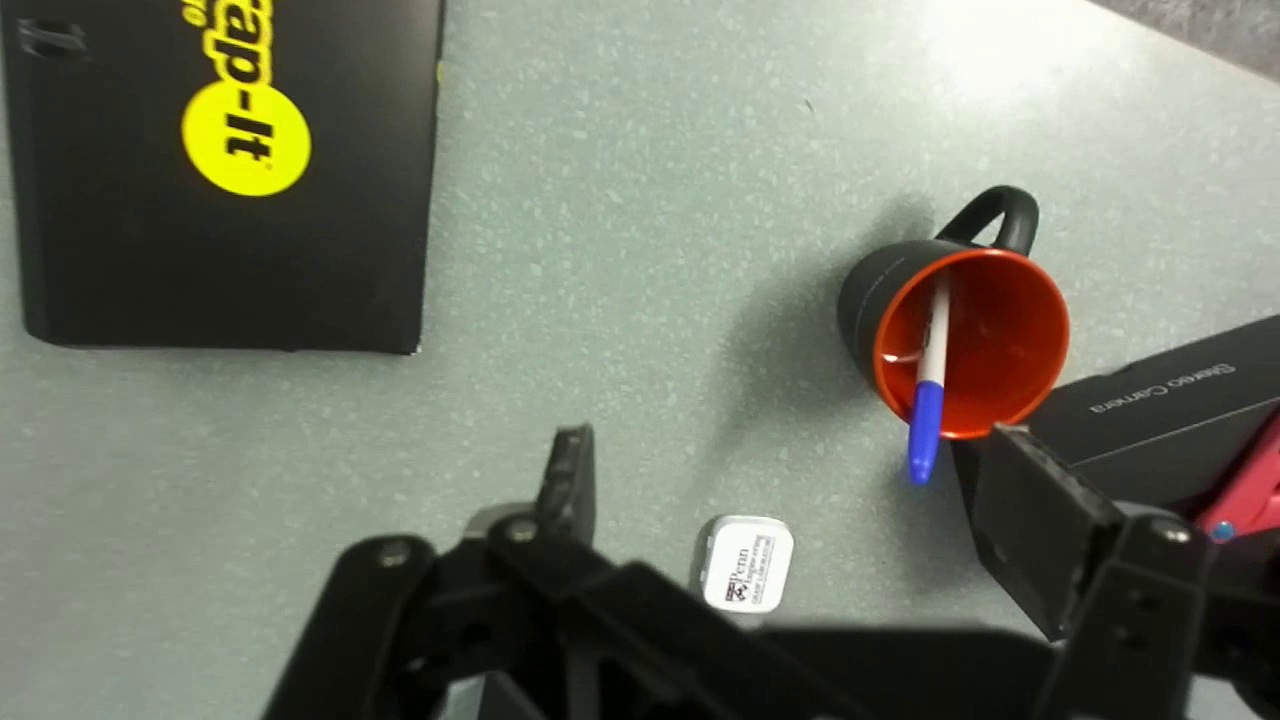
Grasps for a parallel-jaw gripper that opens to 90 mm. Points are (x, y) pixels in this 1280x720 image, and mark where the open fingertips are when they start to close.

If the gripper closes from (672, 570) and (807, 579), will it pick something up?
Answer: Yes

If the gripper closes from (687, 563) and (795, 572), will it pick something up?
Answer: Yes

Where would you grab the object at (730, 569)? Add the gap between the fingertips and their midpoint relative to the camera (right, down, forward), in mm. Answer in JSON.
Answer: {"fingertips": [[687, 550], [800, 563]], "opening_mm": 71, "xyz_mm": [61, 119, 449]}

